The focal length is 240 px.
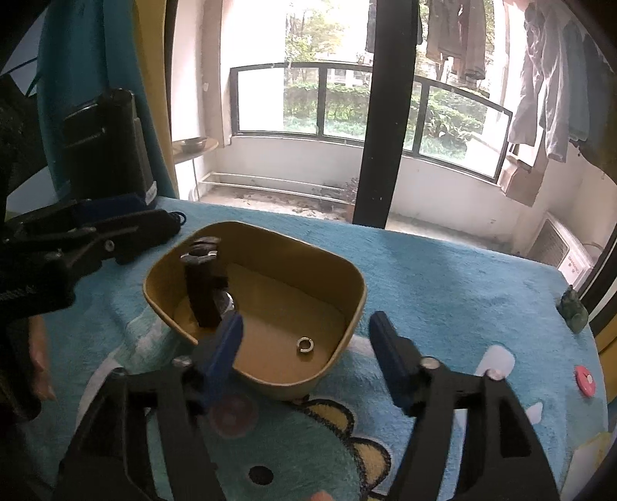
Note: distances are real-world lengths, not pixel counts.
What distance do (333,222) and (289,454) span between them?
0.915 ft

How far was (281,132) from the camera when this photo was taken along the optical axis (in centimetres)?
170.8

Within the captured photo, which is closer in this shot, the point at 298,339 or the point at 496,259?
the point at 298,339

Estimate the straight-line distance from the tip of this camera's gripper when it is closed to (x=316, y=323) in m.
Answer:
0.064

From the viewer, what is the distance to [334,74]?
1312 millimetres

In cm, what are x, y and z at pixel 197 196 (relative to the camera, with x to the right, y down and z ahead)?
(-86.8, -46.9, 171.2)

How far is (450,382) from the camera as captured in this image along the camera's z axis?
2.42 inches

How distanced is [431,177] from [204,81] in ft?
6.232

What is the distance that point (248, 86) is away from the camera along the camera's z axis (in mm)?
1495

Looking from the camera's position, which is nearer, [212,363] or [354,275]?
[212,363]

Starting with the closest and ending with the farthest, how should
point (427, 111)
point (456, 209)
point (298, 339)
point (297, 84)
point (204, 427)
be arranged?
point (204, 427) → point (298, 339) → point (427, 111) → point (297, 84) → point (456, 209)

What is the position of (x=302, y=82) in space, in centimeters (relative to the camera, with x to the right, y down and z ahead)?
(-2.5, -126.9, 140.5)

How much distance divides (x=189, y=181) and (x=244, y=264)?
62.70 inches

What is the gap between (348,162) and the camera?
1.629 metres

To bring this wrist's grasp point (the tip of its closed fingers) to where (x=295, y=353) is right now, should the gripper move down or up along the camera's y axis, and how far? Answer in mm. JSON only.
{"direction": "down", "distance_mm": 37}

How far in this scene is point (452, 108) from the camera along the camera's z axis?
1.207 meters

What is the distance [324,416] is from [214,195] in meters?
2.027

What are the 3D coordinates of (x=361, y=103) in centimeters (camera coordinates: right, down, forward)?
(39.6, -108.1, 140.8)

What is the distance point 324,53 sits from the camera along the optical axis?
122.2 cm

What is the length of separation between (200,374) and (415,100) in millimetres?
1816

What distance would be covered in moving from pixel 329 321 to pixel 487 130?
76.83 inches

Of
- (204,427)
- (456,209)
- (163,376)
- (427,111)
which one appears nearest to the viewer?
(163,376)

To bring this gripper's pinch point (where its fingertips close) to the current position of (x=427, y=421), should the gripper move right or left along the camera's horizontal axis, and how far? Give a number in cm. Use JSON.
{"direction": "right", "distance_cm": 3.3}

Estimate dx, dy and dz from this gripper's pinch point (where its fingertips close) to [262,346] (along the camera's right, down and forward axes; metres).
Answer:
(-0.035, 0.034, 0.044)

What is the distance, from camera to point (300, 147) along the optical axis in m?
1.656

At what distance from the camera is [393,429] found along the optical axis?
123 mm
